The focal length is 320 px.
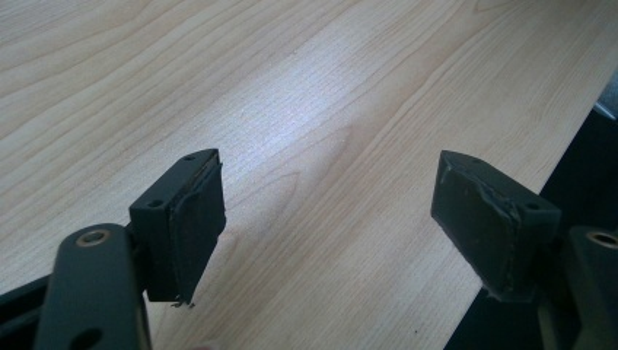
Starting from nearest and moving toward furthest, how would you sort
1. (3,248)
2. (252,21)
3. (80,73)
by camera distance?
(3,248), (80,73), (252,21)

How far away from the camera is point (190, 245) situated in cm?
8.0

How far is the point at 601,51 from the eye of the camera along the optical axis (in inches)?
9.01

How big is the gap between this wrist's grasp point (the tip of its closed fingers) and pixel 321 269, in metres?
0.057

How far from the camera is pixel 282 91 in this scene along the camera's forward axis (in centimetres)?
16.9

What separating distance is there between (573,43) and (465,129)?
0.131 meters

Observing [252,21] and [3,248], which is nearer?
[3,248]

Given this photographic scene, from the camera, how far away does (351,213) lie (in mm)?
152

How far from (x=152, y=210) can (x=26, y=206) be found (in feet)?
0.328

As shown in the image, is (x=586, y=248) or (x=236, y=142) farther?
(x=236, y=142)

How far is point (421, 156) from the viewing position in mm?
170

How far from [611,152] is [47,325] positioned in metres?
0.274

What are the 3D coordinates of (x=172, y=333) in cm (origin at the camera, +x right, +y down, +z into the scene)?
(-5.3, 6.1, 12.2)

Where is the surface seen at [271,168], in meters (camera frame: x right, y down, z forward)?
(-0.018, -0.003, 0.153)

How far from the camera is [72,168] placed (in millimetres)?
136

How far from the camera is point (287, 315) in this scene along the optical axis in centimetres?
13.1

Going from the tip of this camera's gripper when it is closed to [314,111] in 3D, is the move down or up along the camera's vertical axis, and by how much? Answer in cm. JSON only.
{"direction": "up", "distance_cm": 2.9}

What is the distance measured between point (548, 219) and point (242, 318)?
0.361 ft

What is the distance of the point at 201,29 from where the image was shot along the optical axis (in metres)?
0.173

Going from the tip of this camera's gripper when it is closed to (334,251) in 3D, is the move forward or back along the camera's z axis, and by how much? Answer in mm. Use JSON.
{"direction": "forward", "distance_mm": 36}

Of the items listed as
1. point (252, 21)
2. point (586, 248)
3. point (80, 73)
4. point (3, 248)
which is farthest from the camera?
point (252, 21)

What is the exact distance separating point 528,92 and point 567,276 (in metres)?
0.180

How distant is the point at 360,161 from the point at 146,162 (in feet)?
0.335

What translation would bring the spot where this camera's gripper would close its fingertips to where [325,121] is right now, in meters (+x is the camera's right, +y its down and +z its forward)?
(0.004, -0.024, 0.059)

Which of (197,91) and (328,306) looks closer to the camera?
(328,306)

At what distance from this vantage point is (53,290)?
55mm

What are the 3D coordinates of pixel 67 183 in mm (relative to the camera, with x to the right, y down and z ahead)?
(-103, 3, 134)
